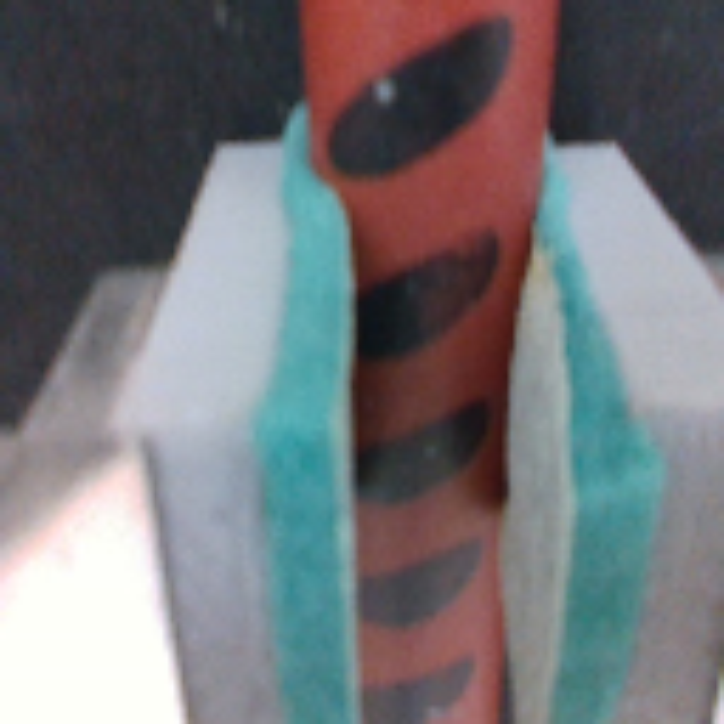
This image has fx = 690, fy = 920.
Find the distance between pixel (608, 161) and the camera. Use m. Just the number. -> 0.077
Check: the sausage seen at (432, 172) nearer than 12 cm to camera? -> Yes
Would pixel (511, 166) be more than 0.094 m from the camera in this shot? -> No
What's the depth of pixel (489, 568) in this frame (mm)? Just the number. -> 88
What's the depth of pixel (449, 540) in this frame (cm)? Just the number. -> 8.3
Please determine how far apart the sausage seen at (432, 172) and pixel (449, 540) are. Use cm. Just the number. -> 3.4
